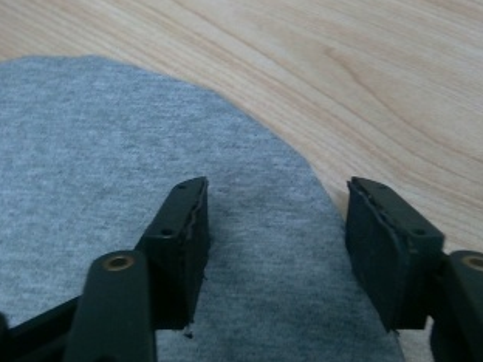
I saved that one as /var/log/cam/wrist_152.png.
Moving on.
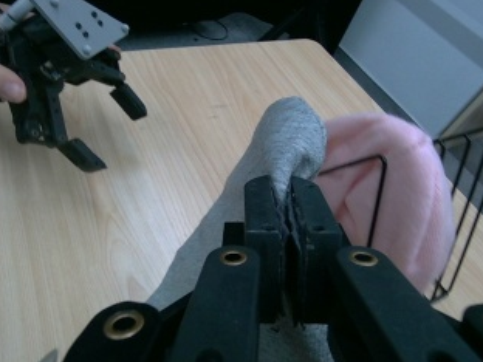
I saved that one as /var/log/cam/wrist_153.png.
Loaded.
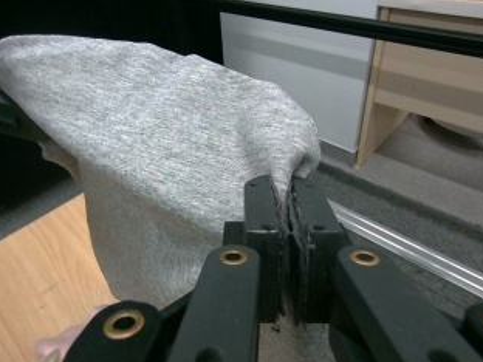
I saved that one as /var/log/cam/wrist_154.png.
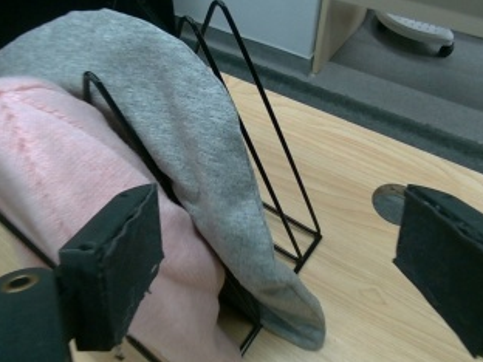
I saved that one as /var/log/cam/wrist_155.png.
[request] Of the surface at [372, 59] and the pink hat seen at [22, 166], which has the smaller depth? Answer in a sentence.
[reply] Comparing the surface at [372, 59] and the pink hat seen at [22, 166], the smaller distance from the camera belongs to the pink hat seen at [22, 166].
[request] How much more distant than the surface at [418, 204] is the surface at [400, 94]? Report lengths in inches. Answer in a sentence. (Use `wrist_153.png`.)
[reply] Subtracting the depth of the surface at [418, 204] from that of the surface at [400, 94] gives 52.5 inches.
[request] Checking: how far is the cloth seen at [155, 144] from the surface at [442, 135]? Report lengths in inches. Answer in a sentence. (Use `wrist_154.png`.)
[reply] As the crow flies, the cloth seen at [155, 144] to the surface at [442, 135] is 71.7 inches.
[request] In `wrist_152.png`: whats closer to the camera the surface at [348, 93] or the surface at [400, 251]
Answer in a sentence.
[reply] Of the surface at [348, 93] and the surface at [400, 251], nearest the camera position is the surface at [400, 251].
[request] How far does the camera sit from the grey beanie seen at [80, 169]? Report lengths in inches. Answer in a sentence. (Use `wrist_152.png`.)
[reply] The camera is separated from the grey beanie seen at [80, 169] by 4.5 inches.
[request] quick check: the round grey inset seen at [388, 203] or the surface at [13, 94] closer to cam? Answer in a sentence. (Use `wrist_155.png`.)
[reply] Measured from the camera, the closer of the round grey inset seen at [388, 203] and the surface at [13, 94] is the surface at [13, 94].
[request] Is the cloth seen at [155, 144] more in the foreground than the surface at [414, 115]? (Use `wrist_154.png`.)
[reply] yes
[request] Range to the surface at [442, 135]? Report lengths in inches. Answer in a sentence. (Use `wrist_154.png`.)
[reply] Measured from the camera, the surface at [442, 135] is 64.0 inches away.
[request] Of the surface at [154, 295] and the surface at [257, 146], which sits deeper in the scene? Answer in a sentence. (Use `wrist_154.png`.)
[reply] Between the surface at [154, 295] and the surface at [257, 146], the more distant from the lens is the surface at [154, 295].
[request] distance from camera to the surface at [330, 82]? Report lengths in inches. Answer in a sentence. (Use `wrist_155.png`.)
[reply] Along the camera's viewing axis, the surface at [330, 82] is 55.9 inches out.
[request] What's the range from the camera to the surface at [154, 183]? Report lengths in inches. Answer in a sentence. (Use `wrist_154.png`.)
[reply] Judging by eye, the surface at [154, 183] is 4.7 inches from the camera.
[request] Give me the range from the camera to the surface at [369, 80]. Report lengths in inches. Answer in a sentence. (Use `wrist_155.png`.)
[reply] The scene depth at the surface at [369, 80] is 55.9 inches.
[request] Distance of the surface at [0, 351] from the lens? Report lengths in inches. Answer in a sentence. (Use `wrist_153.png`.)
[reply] From the lens, the surface at [0, 351] is about 10.3 inches away.
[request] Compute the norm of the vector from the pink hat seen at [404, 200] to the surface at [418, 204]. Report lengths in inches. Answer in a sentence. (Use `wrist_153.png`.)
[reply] The surface at [418, 204] lies at a distance from the pink hat seen at [404, 200] of about 0.4 inches.
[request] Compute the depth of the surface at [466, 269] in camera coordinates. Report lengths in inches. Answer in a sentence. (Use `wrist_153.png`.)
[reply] The scene depth at the surface at [466, 269] is 15.9 inches.
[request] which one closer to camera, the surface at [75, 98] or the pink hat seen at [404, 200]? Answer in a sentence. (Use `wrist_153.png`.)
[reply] Between the surface at [75, 98] and the pink hat seen at [404, 200], the lens is nearest to the pink hat seen at [404, 200].
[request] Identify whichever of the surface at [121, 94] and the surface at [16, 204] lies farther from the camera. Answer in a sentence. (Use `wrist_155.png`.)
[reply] When the surface at [121, 94] and the surface at [16, 204] are compared by camera distance, the farther is the surface at [121, 94].
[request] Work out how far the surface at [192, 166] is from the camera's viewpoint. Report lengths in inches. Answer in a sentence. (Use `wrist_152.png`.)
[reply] The photo places the surface at [192, 166] at a depth of 4.4 inches.
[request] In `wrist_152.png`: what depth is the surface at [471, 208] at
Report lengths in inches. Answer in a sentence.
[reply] Looking through the camera, the surface at [471, 208] is about 4.3 inches away.
